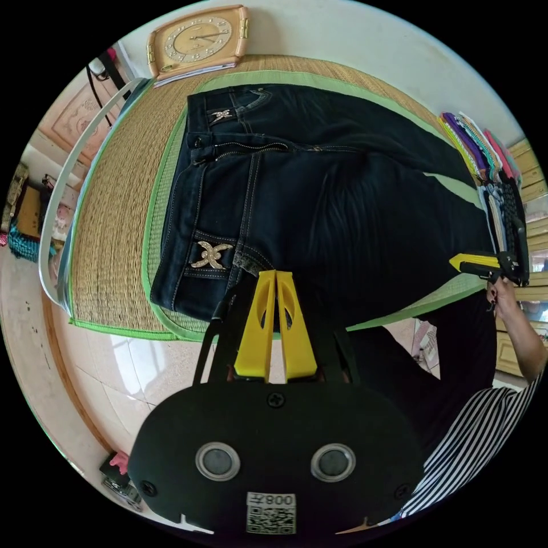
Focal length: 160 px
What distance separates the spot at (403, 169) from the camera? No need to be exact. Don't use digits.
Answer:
nineteen centimetres
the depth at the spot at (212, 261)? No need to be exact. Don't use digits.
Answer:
sixteen centimetres
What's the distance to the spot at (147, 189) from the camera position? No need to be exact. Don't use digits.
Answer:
seventeen centimetres
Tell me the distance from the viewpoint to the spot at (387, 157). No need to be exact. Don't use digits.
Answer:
nineteen centimetres
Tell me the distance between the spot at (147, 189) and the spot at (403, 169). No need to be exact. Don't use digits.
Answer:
forty-three centimetres
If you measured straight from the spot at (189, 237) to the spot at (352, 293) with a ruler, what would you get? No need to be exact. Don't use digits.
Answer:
twenty centimetres
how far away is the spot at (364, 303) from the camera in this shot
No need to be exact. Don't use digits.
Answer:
eighteen centimetres
